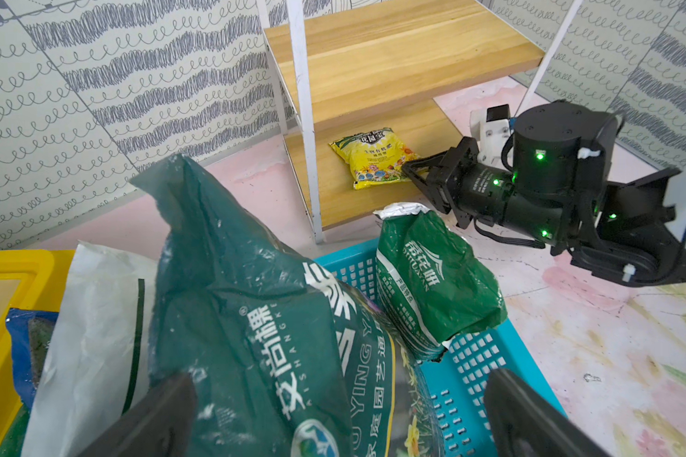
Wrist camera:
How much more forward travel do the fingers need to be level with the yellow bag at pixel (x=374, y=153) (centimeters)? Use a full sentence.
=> Moving straight along its axis, the tool tip reaches the level of the yellow bag at pixel (x=374, y=153) after 42.4 centimeters.
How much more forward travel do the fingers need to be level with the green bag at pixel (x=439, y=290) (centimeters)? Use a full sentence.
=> Moving straight along its axis, the tool tip reaches the level of the green bag at pixel (x=439, y=290) after 12.7 centimeters.
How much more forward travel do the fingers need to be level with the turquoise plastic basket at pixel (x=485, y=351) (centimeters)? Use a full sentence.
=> Moving straight along its axis, the tool tip reaches the level of the turquoise plastic basket at pixel (x=485, y=351) after 15.9 centimeters.
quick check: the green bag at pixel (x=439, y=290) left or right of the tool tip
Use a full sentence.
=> With respect to the fingers, the green bag at pixel (x=439, y=290) is located on the right.
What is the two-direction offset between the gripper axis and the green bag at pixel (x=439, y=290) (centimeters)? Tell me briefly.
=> Shift 7.7 centimeters right and 7.0 centimeters down.
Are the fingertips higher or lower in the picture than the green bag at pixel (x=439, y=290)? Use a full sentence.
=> In the picture, the fingertips appear lower than the green bag at pixel (x=439, y=290).
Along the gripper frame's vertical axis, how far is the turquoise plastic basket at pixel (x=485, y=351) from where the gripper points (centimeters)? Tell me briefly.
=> Shift 17.1 centimeters down.
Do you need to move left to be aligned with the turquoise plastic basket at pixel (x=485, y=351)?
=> No.
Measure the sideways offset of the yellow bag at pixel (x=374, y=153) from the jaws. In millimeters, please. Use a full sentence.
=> The left/right gap between the gripper fingers and the yellow bag at pixel (x=374, y=153) measures 56 millimeters right.
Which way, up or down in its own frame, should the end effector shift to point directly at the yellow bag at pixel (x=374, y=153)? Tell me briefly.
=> Move the gripper down.
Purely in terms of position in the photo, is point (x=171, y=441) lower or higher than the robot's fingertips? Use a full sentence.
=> In the photo, point (x=171, y=441) appears lower than the robot's fingertips.
